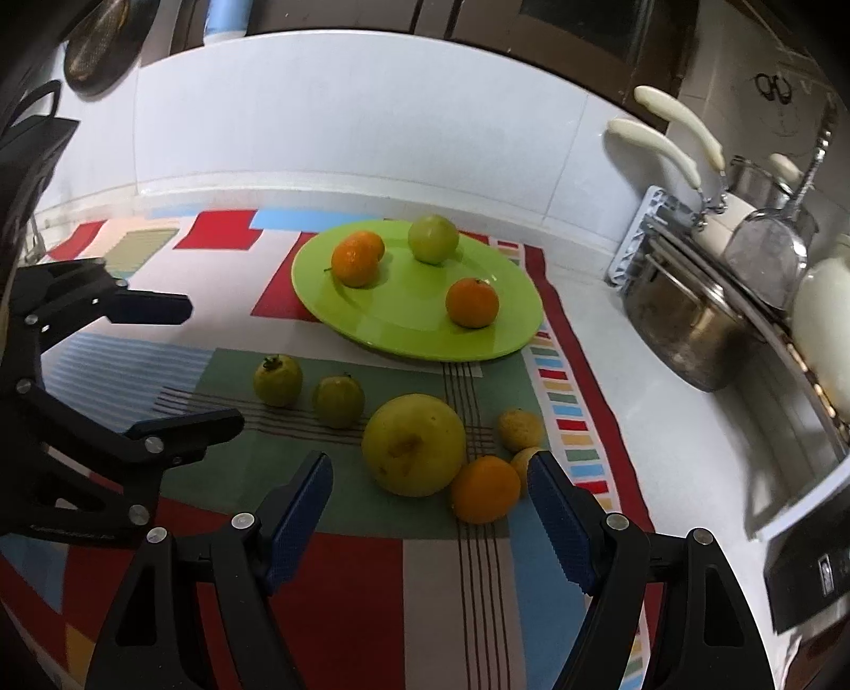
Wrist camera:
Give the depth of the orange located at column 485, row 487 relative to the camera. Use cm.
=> approximately 14.0 centimetres
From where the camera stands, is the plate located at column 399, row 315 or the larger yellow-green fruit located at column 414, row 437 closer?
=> the larger yellow-green fruit
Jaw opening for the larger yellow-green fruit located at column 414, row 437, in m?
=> approximately 0.045 metres
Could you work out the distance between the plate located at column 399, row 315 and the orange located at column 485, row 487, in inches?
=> approximately 6.0 inches
